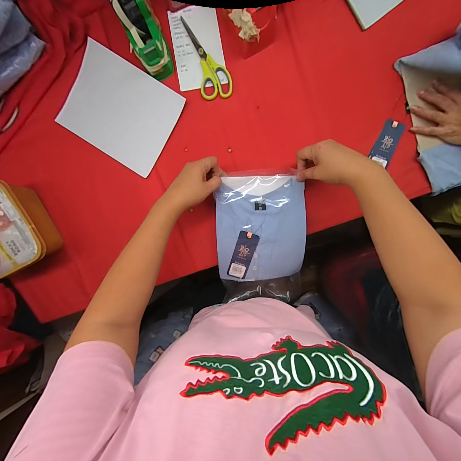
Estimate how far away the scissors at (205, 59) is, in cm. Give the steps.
Opposite edges: (183, 17), (205, 100)
Actual span parallel to the image plane ≈ 19.1 cm
Span in pixels = √((205 − 183)² + (100 − 17)²) = 86 px
Focal length ≈ 200 px
Distance from the camera = focal length × actual span ÷ span in pixels = 200 × 19.1 ÷ 86 = 44.4 cm
